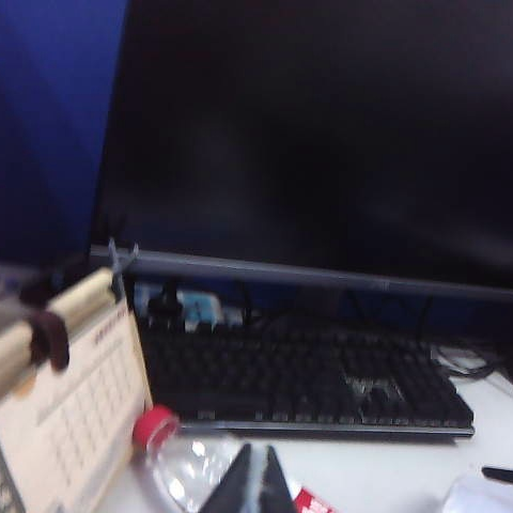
Operator: Say the depth of the keyboard at (307, 374). Answer in a sentence.
Robot: Its depth is about 52.0 cm.
Operator: How far should you strafe to line up with the keyboard at (307, 374)? Tell me briefly.
Robot: Just about 0.8 cm to the right.
